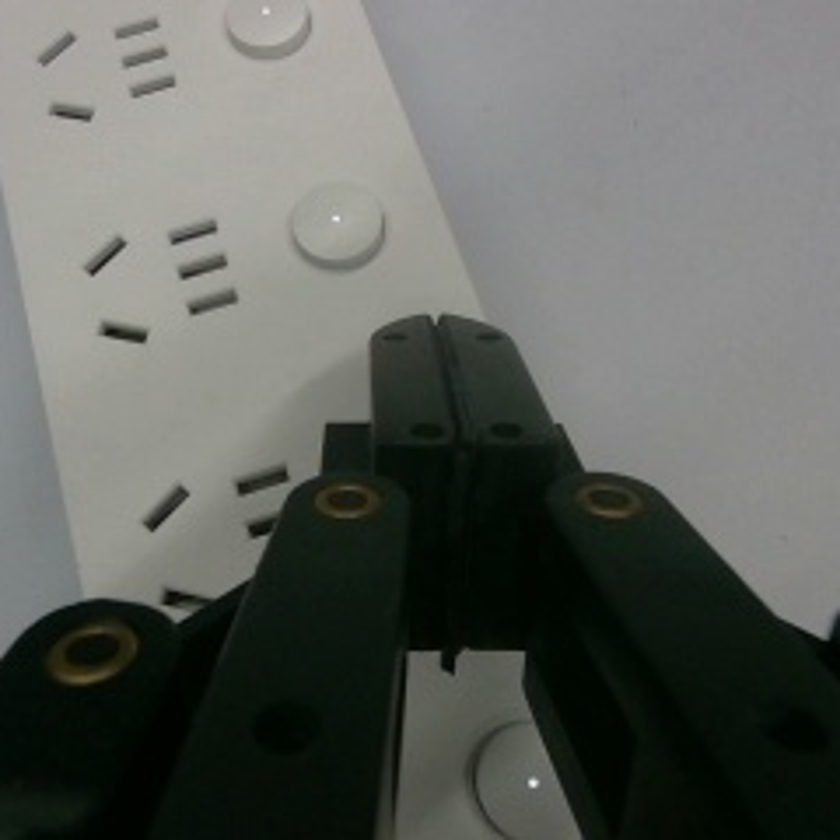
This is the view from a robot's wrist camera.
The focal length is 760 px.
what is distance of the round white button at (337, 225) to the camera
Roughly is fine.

I'd estimate 5 in.

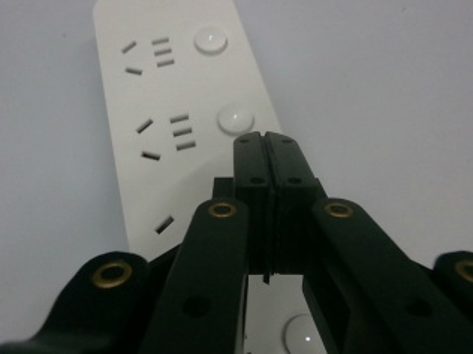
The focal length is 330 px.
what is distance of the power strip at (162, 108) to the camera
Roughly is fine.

I'd estimate 5 in.

